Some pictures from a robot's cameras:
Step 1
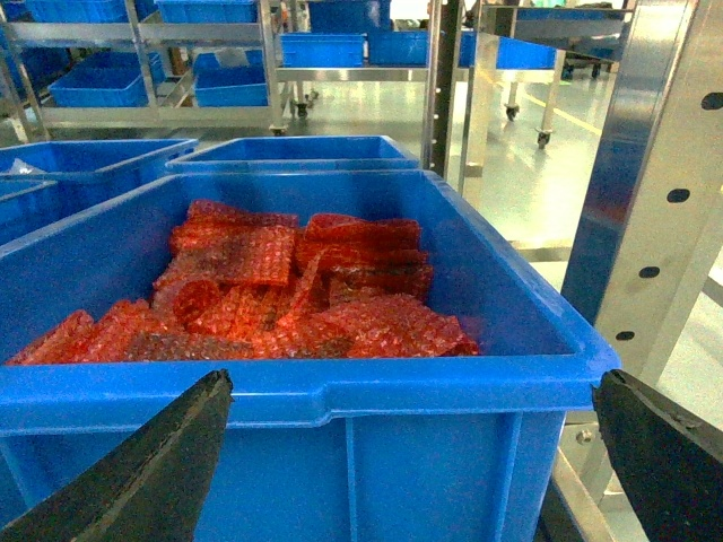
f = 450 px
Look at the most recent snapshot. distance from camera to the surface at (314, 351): 323 millimeters
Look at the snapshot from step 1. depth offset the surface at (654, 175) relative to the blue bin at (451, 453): 53 millimeters
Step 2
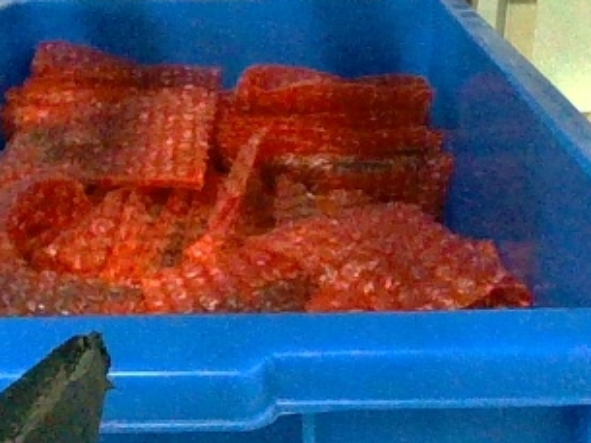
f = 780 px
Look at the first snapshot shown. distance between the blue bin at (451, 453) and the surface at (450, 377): 44 millimeters
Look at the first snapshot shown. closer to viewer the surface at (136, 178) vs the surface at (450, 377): the surface at (450, 377)
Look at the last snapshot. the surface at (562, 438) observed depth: 187 millimeters
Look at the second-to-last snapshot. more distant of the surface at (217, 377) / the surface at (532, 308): the surface at (532, 308)
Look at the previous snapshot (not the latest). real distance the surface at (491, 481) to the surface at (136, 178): 736 millimeters
